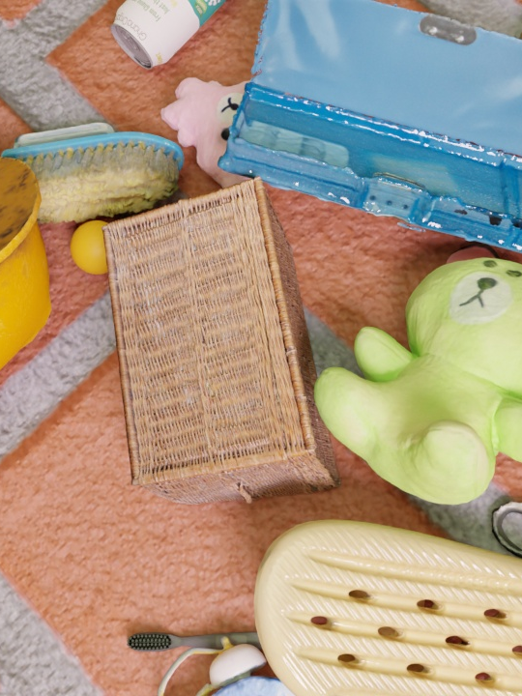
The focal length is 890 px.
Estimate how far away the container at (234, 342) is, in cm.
58.7
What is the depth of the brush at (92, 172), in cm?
68.0
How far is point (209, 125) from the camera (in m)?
0.641
